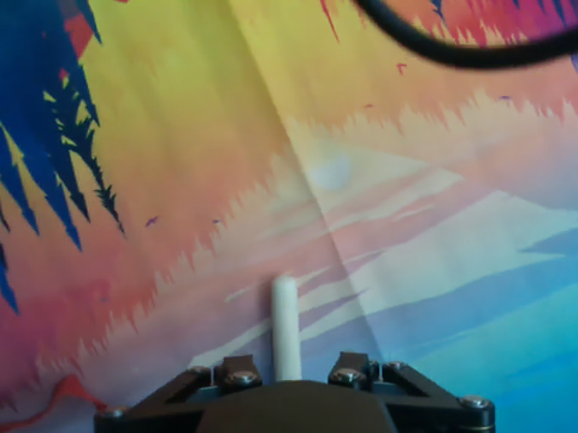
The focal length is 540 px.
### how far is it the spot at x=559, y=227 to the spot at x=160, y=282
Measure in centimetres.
22.6 centimetres

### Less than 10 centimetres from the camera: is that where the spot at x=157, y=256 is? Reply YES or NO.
NO

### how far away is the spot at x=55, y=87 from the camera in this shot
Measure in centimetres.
29.3 centimetres

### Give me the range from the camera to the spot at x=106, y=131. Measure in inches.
11.6 inches

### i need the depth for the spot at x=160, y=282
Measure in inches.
11.8 inches

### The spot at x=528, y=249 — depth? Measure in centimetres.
30.7 centimetres

